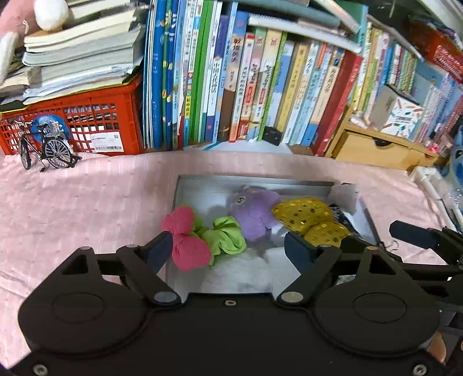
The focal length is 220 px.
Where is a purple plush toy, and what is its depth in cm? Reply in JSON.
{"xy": [255, 214], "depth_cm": 25.9}
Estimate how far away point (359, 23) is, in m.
0.249
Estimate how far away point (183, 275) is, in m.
0.205
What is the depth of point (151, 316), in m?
0.050
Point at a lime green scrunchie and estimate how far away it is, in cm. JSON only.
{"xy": [228, 237], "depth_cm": 22.0}
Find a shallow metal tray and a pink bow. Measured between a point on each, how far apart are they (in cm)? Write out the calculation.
Shallow metal tray: pixel (185, 188), depth ≈ 30.5 cm
Pink bow: pixel (185, 243), depth ≈ 19.3 cm
Offset in the image plane ≈ 5.3 cm
Depth offset = 30.5 − 19.3 = 11.2 cm
Distance = √(offset in the image plane² + depth offset²) = √(5.3² + 11.2²) = 12.4 cm
